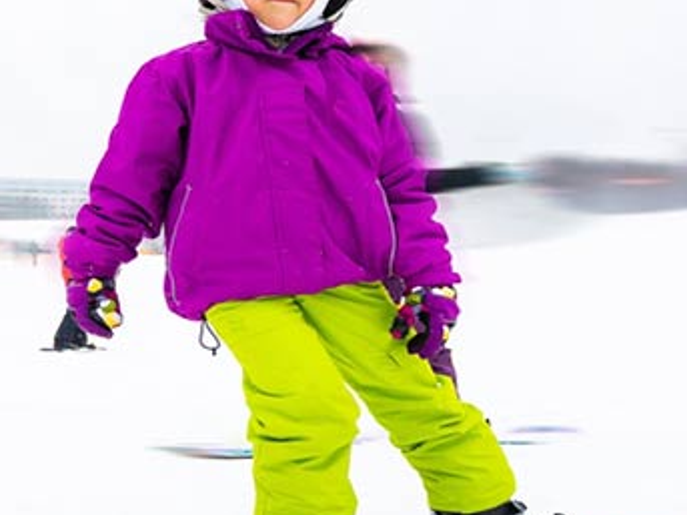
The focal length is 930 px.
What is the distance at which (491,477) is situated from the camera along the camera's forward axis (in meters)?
2.29

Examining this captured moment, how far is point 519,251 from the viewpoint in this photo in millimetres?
24977

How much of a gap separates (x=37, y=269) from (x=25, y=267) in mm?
1910

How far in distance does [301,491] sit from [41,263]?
34.1 metres

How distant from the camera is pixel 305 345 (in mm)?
2072

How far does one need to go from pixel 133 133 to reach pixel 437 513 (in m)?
1.19

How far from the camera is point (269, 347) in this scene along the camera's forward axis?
2038 millimetres

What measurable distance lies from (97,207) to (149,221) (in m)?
0.13

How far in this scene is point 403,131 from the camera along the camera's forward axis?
93.0 inches

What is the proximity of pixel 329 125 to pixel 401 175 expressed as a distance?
0.25 meters

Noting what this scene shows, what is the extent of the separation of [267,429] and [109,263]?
506 millimetres

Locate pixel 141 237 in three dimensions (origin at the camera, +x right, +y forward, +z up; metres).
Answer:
(-0.47, 2.13, 0.05)

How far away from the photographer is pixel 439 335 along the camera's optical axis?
219 centimetres

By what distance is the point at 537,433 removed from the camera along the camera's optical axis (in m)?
4.33

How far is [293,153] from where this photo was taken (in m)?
2.09

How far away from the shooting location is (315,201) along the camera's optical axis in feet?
6.92

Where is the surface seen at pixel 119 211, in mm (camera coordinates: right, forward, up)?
(-508, 2056, 105)

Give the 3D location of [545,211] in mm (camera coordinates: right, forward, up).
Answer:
(4926, 24890, 1145)
